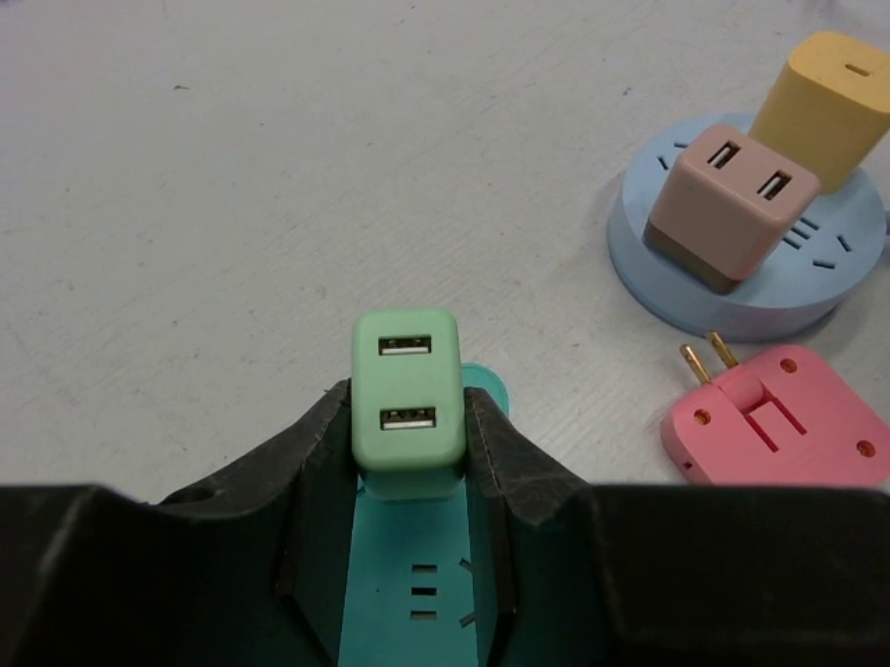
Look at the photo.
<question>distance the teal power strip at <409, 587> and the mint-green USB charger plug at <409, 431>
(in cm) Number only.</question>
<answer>6.8</answer>
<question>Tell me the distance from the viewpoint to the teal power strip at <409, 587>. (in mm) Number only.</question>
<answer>161</answer>
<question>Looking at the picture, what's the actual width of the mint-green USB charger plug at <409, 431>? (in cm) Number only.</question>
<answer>2.5</answer>
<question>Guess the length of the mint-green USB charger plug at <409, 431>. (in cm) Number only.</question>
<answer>4.7</answer>
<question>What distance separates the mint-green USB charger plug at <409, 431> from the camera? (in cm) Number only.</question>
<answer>11.9</answer>
